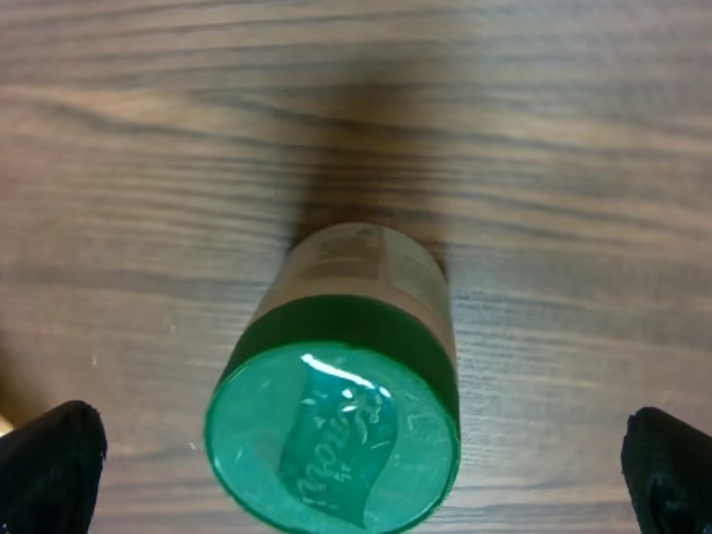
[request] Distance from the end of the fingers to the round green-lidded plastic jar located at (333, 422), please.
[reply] about 30 mm
